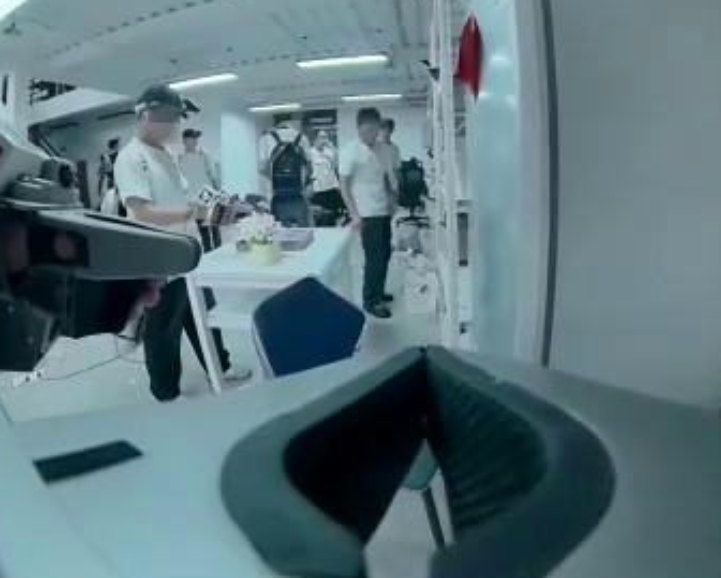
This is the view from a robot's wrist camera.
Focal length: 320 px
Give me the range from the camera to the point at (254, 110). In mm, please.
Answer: 3550 millimetres
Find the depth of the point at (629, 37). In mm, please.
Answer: 260 millimetres
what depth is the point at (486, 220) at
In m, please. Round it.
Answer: 0.60 metres
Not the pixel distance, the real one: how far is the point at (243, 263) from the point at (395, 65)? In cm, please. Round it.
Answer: 311 centimetres
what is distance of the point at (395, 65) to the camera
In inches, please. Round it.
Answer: 122 inches
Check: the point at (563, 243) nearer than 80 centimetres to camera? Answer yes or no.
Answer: Yes
